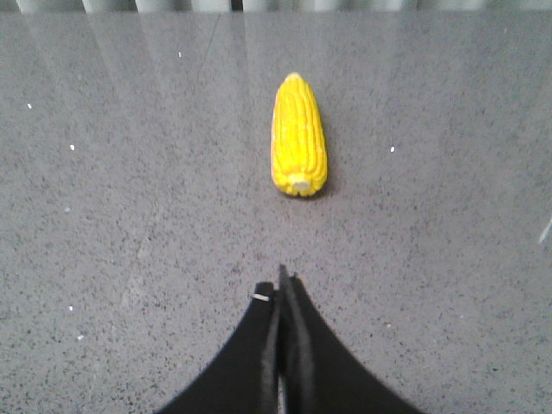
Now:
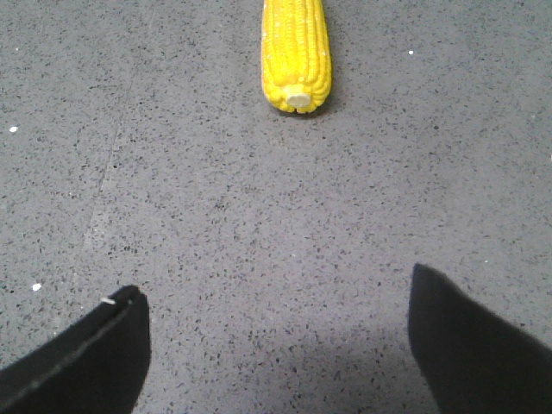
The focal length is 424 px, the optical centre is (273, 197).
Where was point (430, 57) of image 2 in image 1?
[408, 153]
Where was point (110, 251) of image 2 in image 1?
[144, 307]
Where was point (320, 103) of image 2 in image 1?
[319, 188]
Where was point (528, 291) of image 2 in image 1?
[499, 342]
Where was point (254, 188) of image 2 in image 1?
[264, 255]
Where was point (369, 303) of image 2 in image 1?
[363, 351]
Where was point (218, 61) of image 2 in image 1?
[236, 156]
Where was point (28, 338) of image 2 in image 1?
[72, 380]
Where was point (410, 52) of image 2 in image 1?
[392, 149]
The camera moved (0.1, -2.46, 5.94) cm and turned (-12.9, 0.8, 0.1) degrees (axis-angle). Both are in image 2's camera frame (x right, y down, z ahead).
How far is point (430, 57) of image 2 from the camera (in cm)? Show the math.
In image 1: (408, 153)
Lens distortion: small
Corrected for the turn = (408, 153) rotated by (12.9, -0.8, -0.1) degrees = (408, 53)
Disparity in x = 408 - 430 = -22 px
Pixels from centre = 408 - 273 = 135 px
Depth = (focal length * move right - pixels from centre * move ahead) / disparity = (424 * 0.1 - 135 * 5.94) / (-22) = (42.4 - 801.9) / (-22) = -759.5 / (-22) = 34.5 cm
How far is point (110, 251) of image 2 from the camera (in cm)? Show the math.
In image 1: (144, 307)
Lens distortion: small
Corrected for the turn = (144, 307) rotated by (12.9, -0.8, -0.1) degrees = (142, 210)
Disparity in y = 210 - 251 = -41 px
Pixels from centre = 210 - 197 = 13 px
Depth = (focal length * move down - pixels from centre * move ahead) / disparity = (424 * (-2.46) - 13 * 5.94) / (-41) = (-1043.04 - 77.22) / (-41) = -1120.26 / (-41) = 27.3 cm
